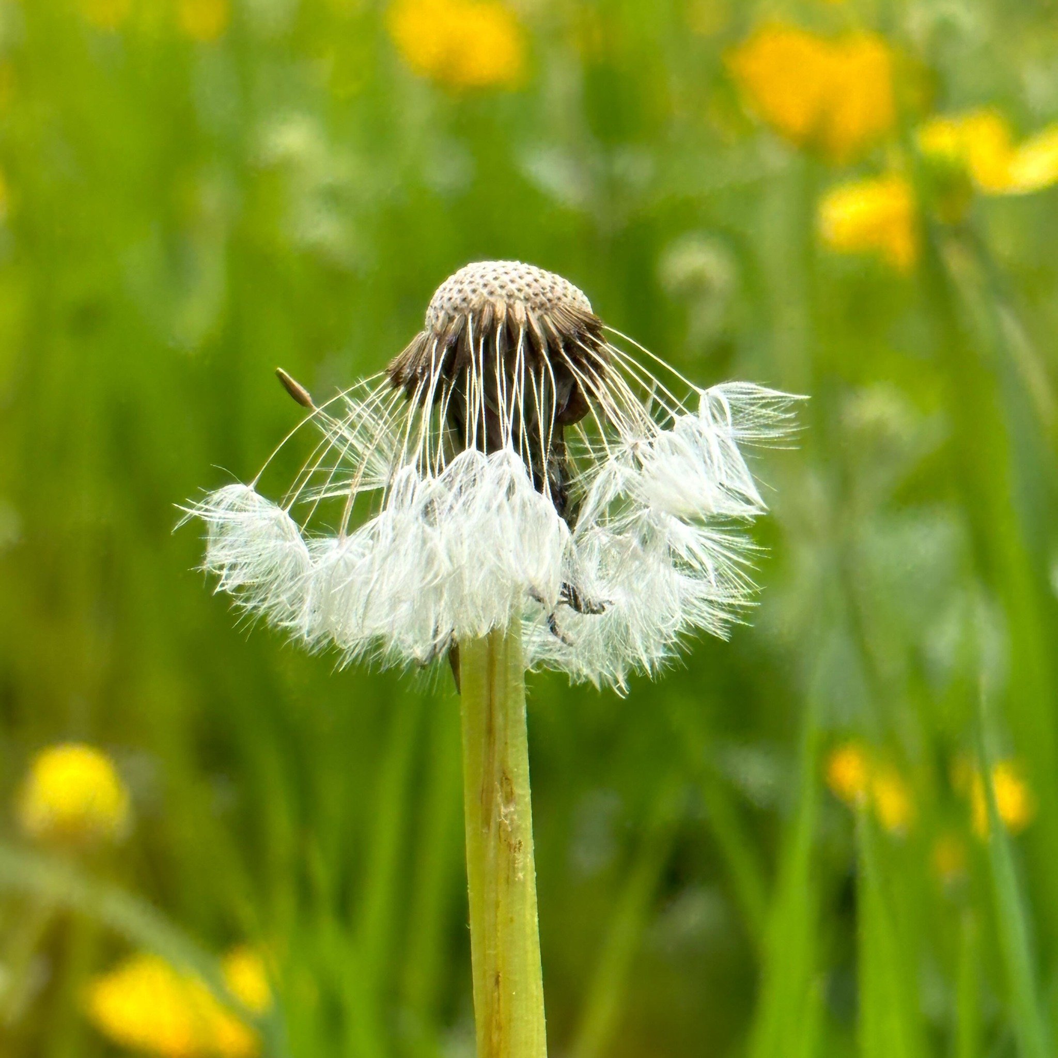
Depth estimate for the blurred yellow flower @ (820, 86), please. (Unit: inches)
Around 14.4 in.
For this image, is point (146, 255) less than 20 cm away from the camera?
No.
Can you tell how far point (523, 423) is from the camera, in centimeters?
Around 16.0 cm.
